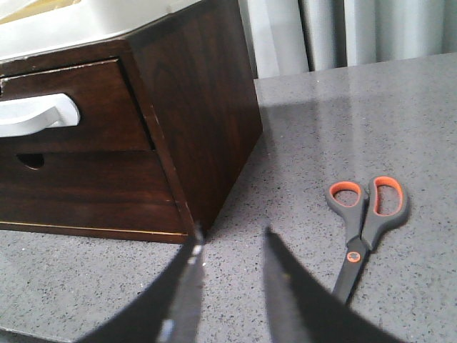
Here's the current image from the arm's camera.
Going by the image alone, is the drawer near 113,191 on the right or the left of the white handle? Right
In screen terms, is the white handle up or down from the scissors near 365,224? Up
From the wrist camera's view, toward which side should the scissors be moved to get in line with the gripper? Left
